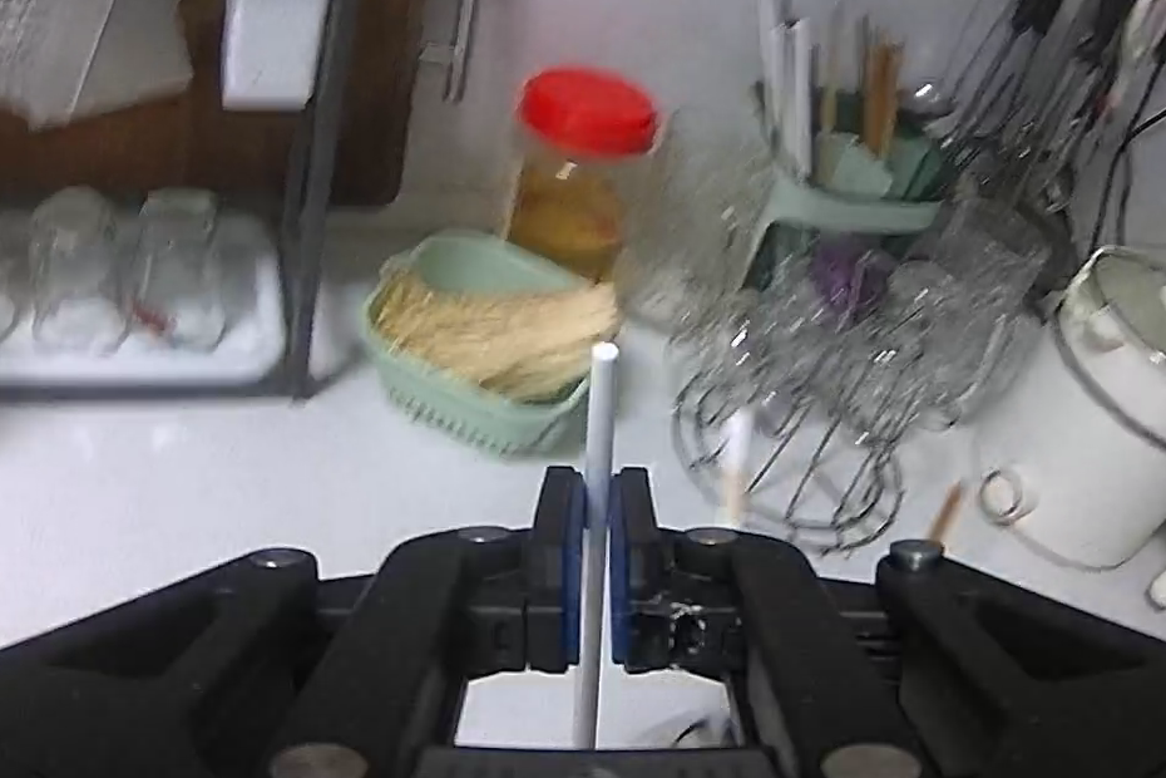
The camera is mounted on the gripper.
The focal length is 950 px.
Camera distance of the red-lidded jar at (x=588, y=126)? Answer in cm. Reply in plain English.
From the lens, the red-lidded jar at (x=588, y=126) is about 58.6 centimeters away.
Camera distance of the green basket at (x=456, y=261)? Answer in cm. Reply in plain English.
From the lens, the green basket at (x=456, y=261) is about 60.9 centimeters away.
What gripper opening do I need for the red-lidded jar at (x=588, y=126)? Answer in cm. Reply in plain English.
The width of the red-lidded jar at (x=588, y=126) is 8.2 centimeters.
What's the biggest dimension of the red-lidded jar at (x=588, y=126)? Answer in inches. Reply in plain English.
The overall length of the red-lidded jar at (x=588, y=126) works out to 5.1 inches.
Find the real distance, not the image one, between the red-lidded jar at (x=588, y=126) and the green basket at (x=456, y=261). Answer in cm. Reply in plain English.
The 3D distance between the red-lidded jar at (x=588, y=126) and the green basket at (x=456, y=261) comes to 12.2 centimeters.
